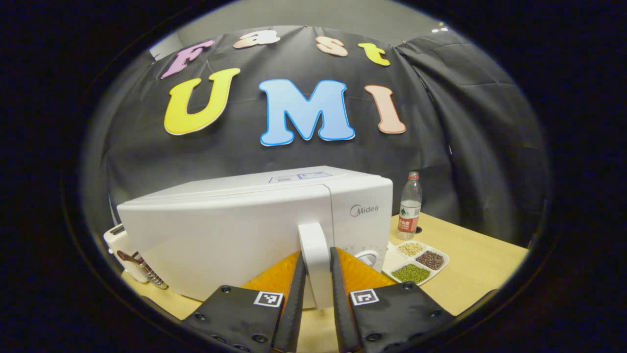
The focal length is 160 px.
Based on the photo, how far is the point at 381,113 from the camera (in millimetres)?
639

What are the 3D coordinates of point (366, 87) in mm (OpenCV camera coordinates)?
(256, -520, 623)

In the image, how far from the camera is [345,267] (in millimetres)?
104

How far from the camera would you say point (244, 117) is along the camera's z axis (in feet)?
1.597

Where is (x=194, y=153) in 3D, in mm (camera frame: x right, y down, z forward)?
(-431, -104, 435)

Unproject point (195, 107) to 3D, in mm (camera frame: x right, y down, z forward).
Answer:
(-464, -317, 411)

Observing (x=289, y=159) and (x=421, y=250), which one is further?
(x=289, y=159)

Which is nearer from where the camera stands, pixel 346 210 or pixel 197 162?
pixel 346 210

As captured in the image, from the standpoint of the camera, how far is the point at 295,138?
549mm

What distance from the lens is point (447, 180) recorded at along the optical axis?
0.728 meters

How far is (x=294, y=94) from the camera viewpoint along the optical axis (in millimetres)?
532

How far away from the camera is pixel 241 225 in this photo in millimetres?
133

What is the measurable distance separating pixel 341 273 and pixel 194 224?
149 mm

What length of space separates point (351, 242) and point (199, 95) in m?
0.728

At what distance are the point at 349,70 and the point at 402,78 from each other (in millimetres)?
421

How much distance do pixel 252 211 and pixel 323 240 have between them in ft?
0.233

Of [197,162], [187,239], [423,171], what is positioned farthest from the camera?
[423,171]

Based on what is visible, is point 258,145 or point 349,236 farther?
point 258,145

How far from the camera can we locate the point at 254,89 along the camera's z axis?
1.585ft

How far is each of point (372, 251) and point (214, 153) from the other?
55.6cm

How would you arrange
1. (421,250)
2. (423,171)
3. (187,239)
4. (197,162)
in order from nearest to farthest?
(187,239) < (421,250) < (197,162) < (423,171)

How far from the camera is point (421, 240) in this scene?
375 millimetres

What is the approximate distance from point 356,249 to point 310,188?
10.1 centimetres
